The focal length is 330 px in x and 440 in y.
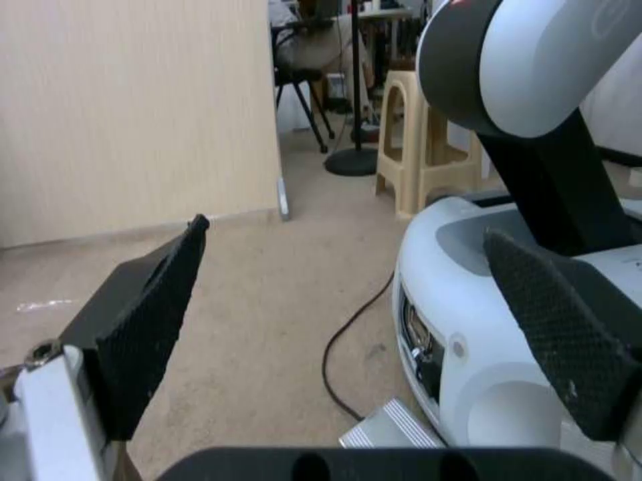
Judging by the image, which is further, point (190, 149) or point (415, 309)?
point (190, 149)

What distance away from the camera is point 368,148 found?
2.011 m

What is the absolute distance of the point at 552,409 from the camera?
368 millimetres

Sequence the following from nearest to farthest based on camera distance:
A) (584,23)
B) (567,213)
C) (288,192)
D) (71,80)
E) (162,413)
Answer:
1. (584,23)
2. (567,213)
3. (162,413)
4. (71,80)
5. (288,192)

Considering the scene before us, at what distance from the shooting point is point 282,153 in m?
2.256

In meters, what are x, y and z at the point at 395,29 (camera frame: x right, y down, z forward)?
(0.842, -1.848, 3.772)

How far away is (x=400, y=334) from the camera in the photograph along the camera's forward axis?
645 millimetres

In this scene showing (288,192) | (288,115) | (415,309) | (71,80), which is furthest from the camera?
(288,115)

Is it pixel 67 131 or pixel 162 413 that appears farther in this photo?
pixel 67 131

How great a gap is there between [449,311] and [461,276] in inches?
1.81

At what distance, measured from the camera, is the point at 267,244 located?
1.164 metres

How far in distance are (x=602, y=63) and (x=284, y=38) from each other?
6.072 feet

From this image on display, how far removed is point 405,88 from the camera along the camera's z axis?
1165 mm

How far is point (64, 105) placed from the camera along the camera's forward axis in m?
1.181

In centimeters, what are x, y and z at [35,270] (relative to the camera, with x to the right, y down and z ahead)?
(-100.5, 8.1, 111.8)

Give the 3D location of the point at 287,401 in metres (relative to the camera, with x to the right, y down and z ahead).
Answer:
(-0.068, 0.234, 0.626)

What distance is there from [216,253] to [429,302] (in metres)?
0.834

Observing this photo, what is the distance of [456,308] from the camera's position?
455mm

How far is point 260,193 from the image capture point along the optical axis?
1390mm

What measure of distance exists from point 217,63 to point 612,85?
1795mm

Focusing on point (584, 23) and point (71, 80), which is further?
point (71, 80)

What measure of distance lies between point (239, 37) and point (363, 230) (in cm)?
72.4

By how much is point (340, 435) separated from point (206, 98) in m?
1.085
